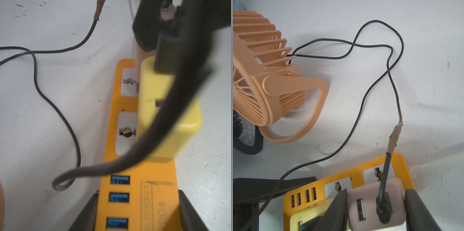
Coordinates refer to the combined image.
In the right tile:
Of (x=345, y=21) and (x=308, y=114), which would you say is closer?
(x=308, y=114)

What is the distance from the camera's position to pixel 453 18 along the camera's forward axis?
175 millimetres

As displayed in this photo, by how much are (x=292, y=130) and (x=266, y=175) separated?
7.8cm

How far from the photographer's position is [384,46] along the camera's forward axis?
0.681 feet

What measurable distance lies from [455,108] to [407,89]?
6.2cm

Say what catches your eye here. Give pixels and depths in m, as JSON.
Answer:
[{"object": "pink adapter", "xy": [394, 189], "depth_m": 0.076}]

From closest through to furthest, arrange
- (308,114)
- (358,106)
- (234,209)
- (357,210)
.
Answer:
(357,210)
(234,209)
(358,106)
(308,114)

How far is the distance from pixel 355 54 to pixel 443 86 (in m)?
0.146

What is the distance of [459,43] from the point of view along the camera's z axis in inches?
6.33

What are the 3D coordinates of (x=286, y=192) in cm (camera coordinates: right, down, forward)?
(-7.6, 9.1, 17.2)

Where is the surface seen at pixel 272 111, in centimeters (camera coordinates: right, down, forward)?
(-8.8, -0.4, 16.8)

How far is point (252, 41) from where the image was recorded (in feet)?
0.499

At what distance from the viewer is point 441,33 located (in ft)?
0.574

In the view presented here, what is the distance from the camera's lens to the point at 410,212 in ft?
0.219

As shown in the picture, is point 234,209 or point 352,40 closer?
point 234,209

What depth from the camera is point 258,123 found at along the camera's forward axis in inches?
7.85

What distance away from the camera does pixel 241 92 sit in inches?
6.74

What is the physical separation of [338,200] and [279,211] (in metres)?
0.172
